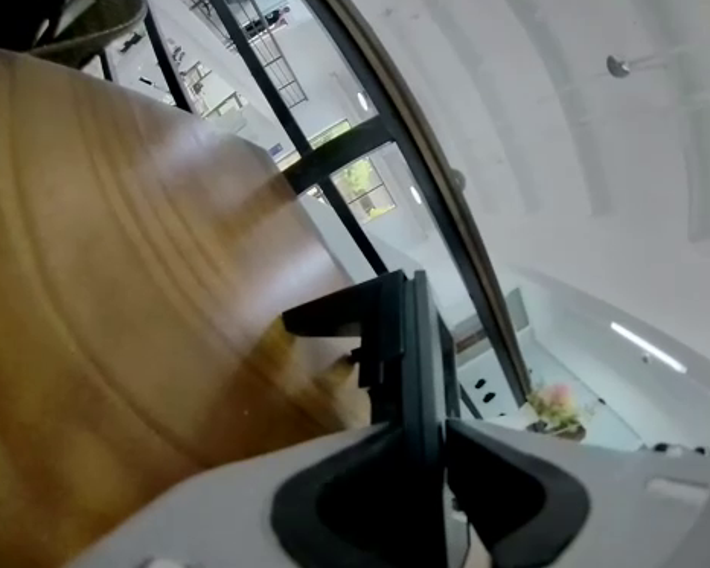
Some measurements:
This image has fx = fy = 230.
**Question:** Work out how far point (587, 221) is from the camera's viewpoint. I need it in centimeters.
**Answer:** 215.3 centimeters.

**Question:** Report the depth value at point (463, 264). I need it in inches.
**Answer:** 20.0 inches.

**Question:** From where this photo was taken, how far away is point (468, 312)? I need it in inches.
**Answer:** 129.5 inches.

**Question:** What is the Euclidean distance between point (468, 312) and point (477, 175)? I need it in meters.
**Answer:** 3.170 meters.

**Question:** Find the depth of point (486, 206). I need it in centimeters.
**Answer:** 453.5 centimeters.

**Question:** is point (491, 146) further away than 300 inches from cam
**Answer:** No.

